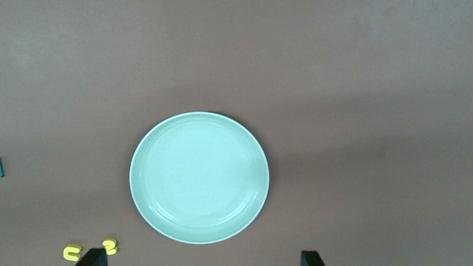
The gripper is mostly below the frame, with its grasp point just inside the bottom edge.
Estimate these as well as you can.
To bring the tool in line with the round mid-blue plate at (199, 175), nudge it left.
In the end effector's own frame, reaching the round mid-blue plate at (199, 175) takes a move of 30 mm left, 33 mm down and 322 mm forward.
